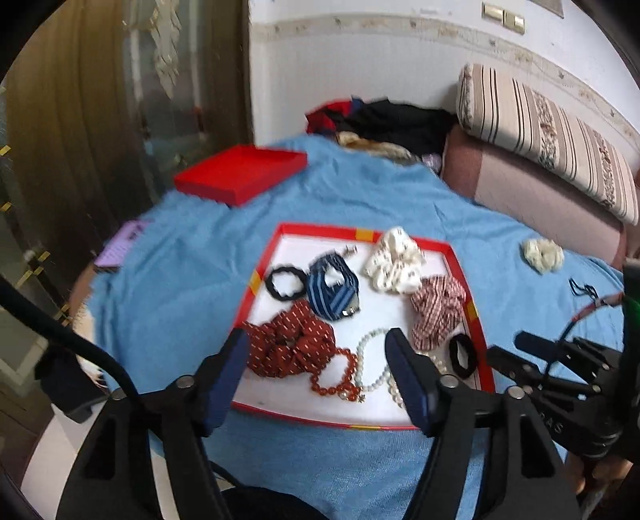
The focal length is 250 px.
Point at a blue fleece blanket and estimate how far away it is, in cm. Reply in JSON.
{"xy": [165, 313], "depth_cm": 25.8}
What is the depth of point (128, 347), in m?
0.225
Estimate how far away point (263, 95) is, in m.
0.924
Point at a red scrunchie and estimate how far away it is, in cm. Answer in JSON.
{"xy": [296, 342], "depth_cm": 20.7}
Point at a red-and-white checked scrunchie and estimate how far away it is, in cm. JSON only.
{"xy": [439, 302], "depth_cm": 23.5}
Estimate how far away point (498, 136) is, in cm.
43.3
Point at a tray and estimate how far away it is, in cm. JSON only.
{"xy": [287, 398], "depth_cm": 19.7}
